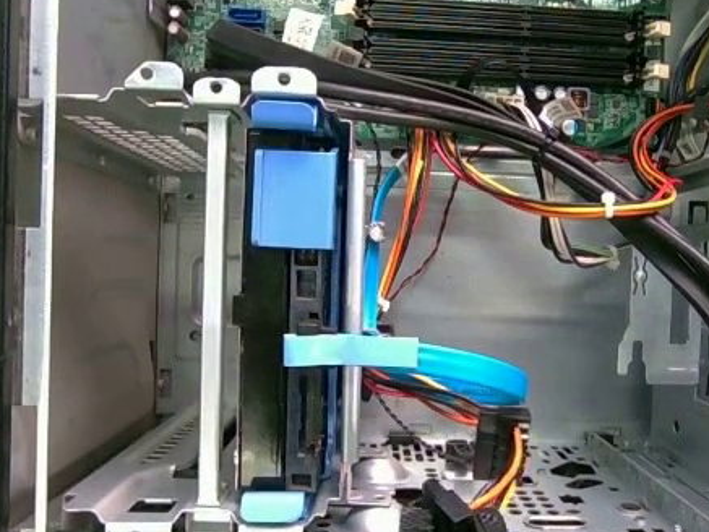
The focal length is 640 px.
> Compute the depth of point (240, 226) in camera coordinates.
189 millimetres
> Who's closer to the camera, point (700, 403) or point (487, 401)?
Point (487, 401)
> I'm trying to figure out how much farther back point (576, 356) is than point (223, 274). Any idea?
149 millimetres
> Would you say point (8, 416) is behind point (581, 283), depth-wise, from the camera's view? (Y/N)
N
